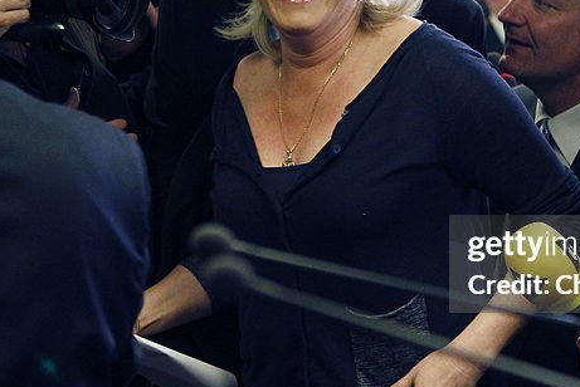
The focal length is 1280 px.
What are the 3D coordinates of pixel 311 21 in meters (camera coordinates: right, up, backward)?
(0.03, 0.23, -1.69)

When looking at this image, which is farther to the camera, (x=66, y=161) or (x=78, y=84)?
(x=78, y=84)

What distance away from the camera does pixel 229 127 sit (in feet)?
5.74

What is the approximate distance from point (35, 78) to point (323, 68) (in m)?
0.46

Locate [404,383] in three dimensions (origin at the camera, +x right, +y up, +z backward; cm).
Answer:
(14, -24, -159)

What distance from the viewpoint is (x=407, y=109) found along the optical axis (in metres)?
1.62

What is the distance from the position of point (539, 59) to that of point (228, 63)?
2.64 ft

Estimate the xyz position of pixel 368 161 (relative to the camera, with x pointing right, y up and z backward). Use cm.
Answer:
(10, 4, -160)

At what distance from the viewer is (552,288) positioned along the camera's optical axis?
1.63m

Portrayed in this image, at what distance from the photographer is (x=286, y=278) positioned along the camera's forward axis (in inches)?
63.9

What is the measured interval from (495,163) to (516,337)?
9.5 inches

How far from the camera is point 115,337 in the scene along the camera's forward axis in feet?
3.73

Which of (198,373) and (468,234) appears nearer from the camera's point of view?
(198,373)

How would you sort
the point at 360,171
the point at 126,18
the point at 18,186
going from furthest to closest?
the point at 126,18
the point at 360,171
the point at 18,186

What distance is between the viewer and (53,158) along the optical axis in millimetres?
1049

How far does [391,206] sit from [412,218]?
0.03 m

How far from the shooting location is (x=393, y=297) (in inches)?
63.3

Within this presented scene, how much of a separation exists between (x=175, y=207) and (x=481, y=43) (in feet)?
1.86

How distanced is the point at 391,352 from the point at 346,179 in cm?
23

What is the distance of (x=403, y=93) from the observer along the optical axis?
1.63 meters

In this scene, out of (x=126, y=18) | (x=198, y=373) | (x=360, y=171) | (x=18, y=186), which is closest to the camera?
(x=18, y=186)

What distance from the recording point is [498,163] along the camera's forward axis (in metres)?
1.59
